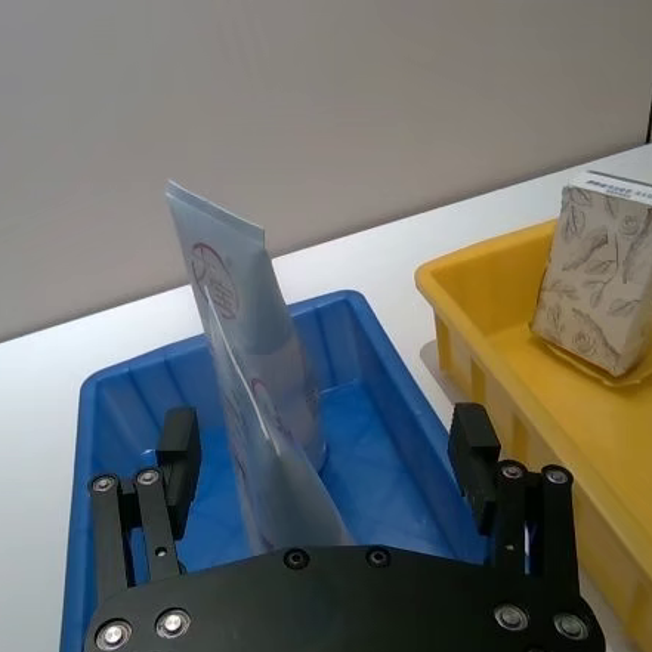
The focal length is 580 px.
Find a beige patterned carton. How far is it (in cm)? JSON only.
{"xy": [623, 237], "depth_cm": 30.0}
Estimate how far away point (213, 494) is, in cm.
34.1
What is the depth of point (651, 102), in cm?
58.8
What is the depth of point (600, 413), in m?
0.34
